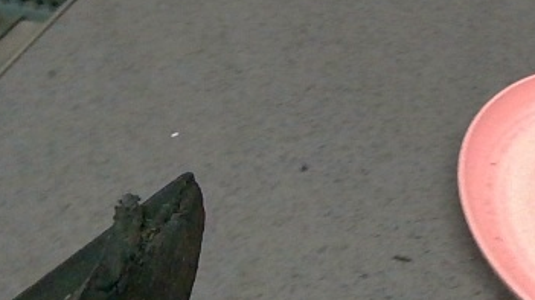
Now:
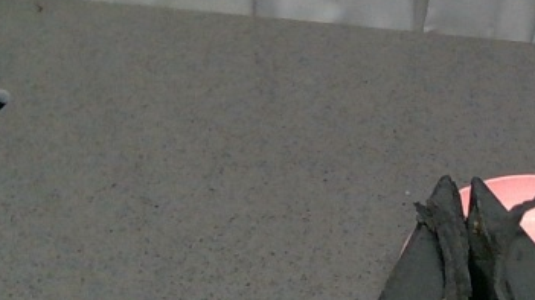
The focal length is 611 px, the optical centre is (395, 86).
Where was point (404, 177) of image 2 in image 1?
[476, 63]
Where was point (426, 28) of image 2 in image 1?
out of view
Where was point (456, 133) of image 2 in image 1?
[531, 26]
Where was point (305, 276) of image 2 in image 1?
[375, 144]
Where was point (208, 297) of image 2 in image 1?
[285, 154]
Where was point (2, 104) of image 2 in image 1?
out of view
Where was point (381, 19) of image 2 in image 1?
out of view
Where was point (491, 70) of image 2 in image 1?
out of view
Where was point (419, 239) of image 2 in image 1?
on the gripper
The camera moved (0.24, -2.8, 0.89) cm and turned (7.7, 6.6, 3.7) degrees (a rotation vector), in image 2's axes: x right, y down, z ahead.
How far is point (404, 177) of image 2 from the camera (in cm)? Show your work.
Same point in image 1: (476, 63)
Lens distortion: small
With the camera's turn undone = (476, 63) rotated by (-7.7, -6.6, -3.7) degrees = (406, 142)
Disparity in y = 142 - 177 = -35 px
Pixels from centre = 142 - 86 = 56 px
Depth = (focal length × move down - pixels from centre × move ahead) / disparity = (611 × (-2.8) - 56 × 0.89) / (-35) = (-1710.8 - 49.84) / (-35) = -1760.64 / (-35) = 50.3 cm
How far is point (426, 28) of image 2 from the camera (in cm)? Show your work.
Same point in image 1: out of view, so can't triangulate
Depth by eye ≈ 70.2 cm
